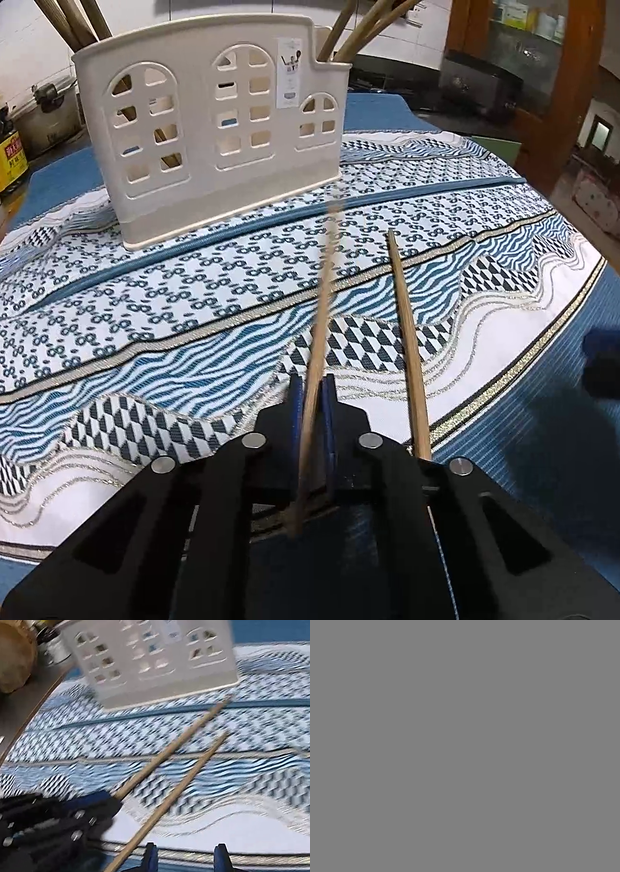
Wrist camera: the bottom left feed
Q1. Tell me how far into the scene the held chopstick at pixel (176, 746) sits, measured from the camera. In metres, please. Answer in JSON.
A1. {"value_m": 0.257}

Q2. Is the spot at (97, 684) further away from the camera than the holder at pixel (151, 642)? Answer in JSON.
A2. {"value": true}

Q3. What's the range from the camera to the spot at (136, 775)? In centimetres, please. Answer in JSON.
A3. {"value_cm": 24.6}

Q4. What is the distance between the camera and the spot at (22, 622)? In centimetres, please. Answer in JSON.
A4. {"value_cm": 61.6}

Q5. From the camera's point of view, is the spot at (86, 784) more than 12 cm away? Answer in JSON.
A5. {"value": true}

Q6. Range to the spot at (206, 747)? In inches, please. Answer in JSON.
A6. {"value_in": 9.4}

